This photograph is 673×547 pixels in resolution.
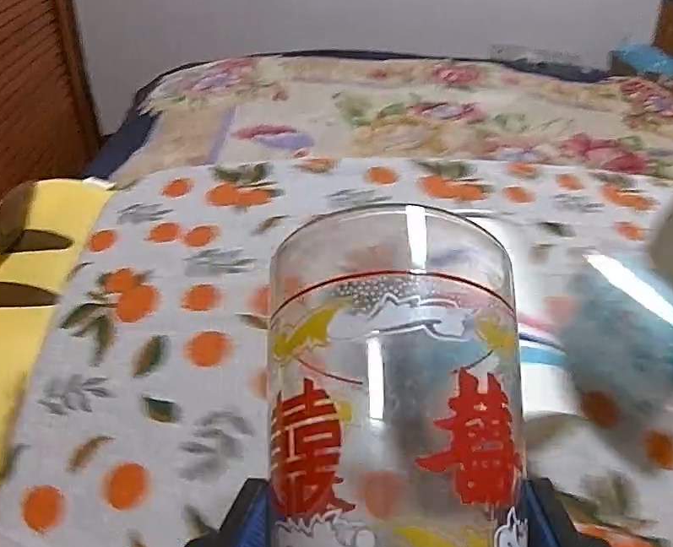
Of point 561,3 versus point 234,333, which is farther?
point 561,3

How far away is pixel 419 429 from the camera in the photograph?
0.089 m

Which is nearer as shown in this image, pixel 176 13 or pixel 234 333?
pixel 234 333

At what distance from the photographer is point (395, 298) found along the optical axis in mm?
101

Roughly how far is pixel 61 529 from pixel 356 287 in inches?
6.36

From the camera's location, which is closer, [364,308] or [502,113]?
[364,308]

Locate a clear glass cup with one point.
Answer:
[397, 455]

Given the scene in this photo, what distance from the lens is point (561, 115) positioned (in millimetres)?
1081

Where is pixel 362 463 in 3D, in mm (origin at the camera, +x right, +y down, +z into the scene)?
(4, 33, 87)

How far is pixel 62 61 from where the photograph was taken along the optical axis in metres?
0.920

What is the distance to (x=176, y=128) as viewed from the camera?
942mm

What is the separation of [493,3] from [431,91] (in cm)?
107.7

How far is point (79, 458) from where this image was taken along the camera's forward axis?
19.1cm

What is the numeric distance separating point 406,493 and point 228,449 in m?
0.130

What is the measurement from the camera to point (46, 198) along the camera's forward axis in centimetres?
47.2

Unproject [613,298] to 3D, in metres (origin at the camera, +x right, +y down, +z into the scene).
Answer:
(0.112, 0.007, 0.191)

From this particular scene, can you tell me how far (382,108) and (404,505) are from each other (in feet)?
3.449

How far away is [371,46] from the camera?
6.490 ft
